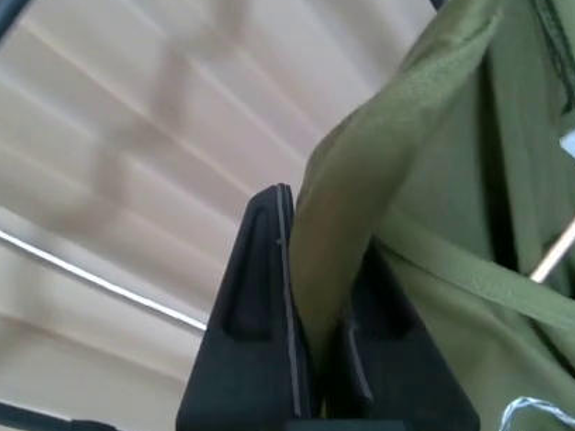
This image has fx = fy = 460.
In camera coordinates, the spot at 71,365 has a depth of 0.677 m.
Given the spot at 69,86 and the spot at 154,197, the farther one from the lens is the spot at 154,197.
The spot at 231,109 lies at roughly 0.743 m from the camera.
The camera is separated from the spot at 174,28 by 0.653 m.
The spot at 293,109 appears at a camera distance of 0.822 m.
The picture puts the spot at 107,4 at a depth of 0.591 m.
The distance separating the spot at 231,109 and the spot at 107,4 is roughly 0.235 m.
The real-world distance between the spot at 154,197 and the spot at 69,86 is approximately 0.197 m.
